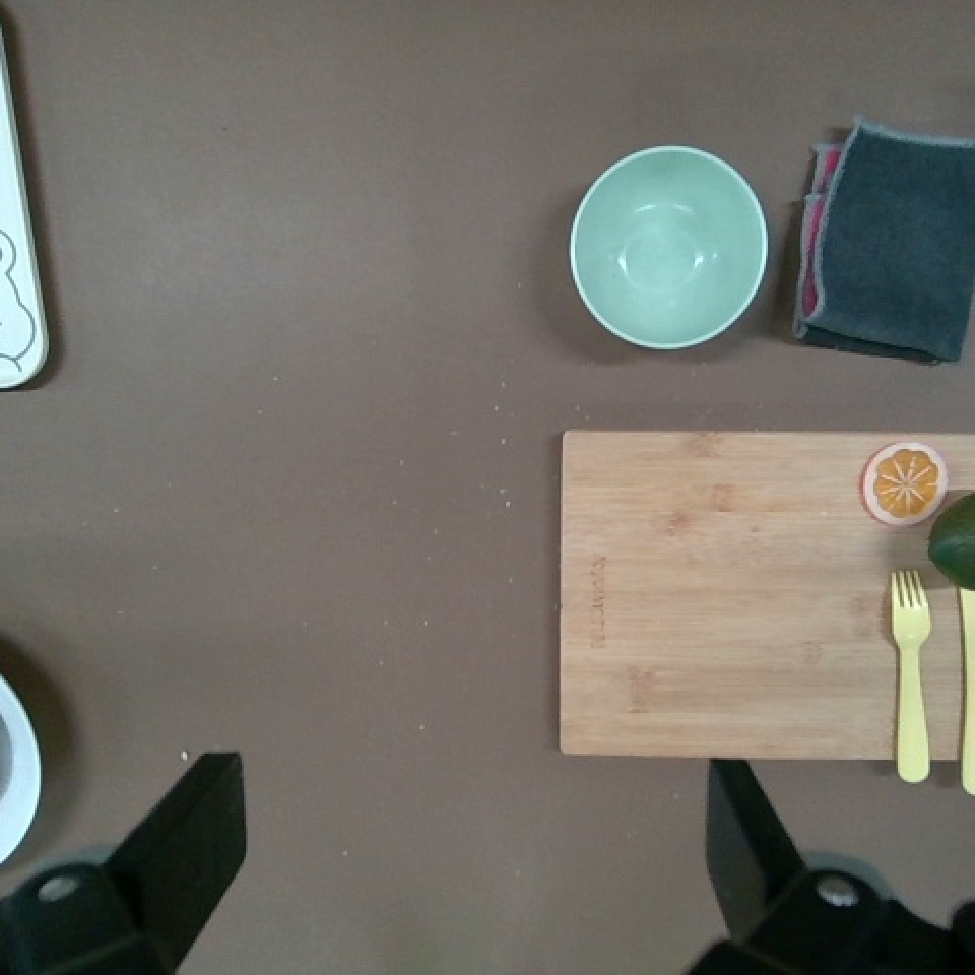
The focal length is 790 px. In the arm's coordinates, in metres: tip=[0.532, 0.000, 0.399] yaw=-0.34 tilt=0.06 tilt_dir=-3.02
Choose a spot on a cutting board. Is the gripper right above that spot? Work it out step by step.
Cutting board: at (726, 557)
Where the gripper would land: (543, 495)
Gap right in the picture ≈ 0.127 m
Gap up in the picture ≈ -0.042 m
Picture right, in the arm's axes = (cos(yaw), sin(yaw)) = (cos(-0.34), sin(-0.34)) = (0.943, -0.333)
Picture up, in the arm's axes = (-sin(yaw), cos(yaw)) = (0.333, 0.943)
Move = gap right · picture right + gap up · picture up = 0.127 · (0.943, -0.333) + (-0.042) · (0.333, 0.943) = (0.106, -0.082) m
Target = tip + move = (0.532, 0.000) + (0.106, -0.082) = (0.638, -0.082) m
Length of the move = √(0.106² + (-0.082)²) = 0.134 m
Lined up (within 0.02 m)? 0.134 ≥ 0.02, so no
